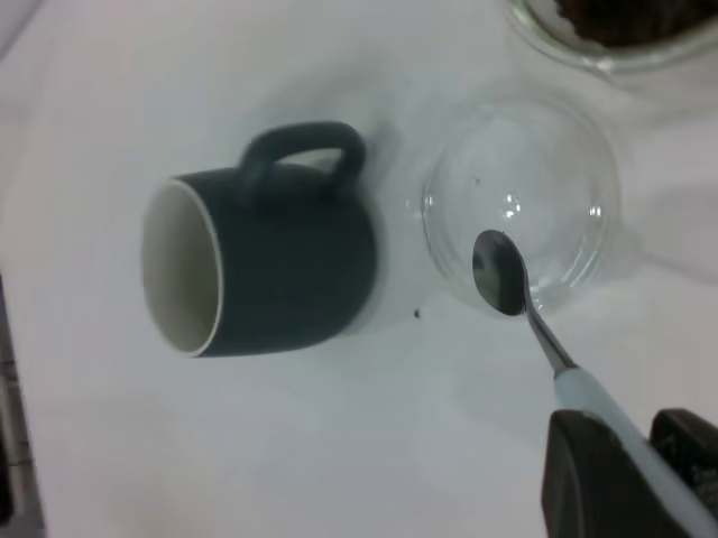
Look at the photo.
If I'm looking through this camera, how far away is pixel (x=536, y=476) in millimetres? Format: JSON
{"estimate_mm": 282}
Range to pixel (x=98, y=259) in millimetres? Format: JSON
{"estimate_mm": 598}
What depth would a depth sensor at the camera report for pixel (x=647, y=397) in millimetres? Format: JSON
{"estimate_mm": 243}
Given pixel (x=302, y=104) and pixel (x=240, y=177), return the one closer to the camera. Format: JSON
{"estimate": "pixel (x=240, y=177)"}
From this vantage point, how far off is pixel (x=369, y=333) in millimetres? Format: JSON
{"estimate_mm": 348}
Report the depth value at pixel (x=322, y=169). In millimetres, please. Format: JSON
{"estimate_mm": 356}
